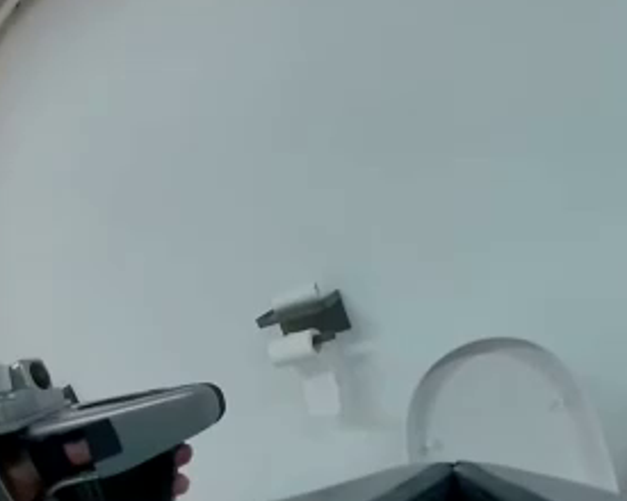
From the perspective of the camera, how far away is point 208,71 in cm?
82.9

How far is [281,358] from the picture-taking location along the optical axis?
0.726 m

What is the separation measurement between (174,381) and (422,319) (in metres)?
0.725

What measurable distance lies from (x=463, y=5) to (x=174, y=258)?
0.881 meters

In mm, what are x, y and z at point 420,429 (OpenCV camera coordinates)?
(169, 314, 532)

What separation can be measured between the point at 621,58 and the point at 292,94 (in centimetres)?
71.6

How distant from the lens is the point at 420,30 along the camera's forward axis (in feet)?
2.128

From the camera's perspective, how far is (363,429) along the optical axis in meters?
0.789

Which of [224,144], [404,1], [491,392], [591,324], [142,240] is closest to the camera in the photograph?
[491,392]

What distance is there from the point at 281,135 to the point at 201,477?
102.3 centimetres

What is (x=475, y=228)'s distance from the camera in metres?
0.645

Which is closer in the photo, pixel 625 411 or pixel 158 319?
pixel 625 411

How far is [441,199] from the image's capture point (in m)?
0.666

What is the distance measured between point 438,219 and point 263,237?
0.392 meters

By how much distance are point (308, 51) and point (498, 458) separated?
91.5 cm

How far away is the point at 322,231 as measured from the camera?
2.507ft

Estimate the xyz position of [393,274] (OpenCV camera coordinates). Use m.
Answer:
(0.165, 0.050, 0.718)

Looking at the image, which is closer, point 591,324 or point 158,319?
point 591,324

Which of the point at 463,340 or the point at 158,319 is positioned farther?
the point at 158,319

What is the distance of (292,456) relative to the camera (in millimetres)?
877

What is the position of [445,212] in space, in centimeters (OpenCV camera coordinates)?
(26.1, -8.2, 66.5)

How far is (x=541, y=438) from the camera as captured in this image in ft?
1.503

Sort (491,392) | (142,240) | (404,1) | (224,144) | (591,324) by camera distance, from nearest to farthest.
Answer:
(491,392) → (591,324) → (404,1) → (224,144) → (142,240)
